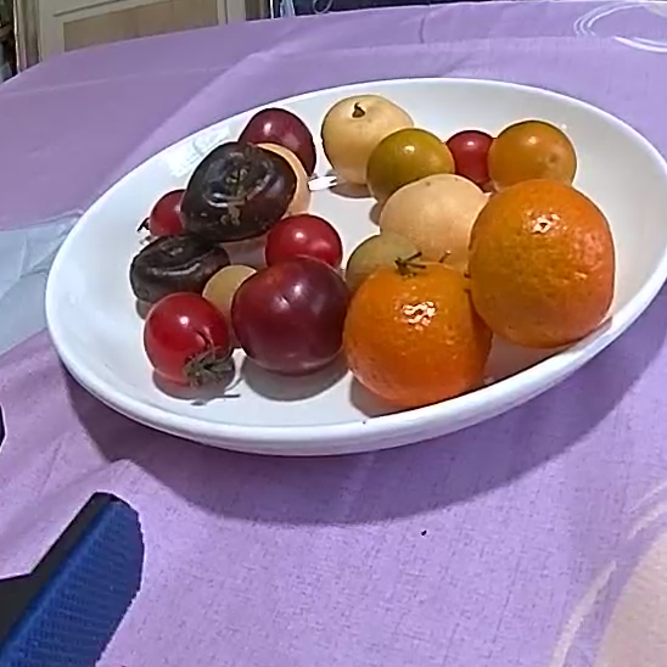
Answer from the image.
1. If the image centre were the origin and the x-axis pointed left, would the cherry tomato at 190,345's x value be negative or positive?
positive
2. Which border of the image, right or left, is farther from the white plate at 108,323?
right
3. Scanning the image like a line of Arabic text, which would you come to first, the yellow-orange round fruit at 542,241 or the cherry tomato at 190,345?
the yellow-orange round fruit
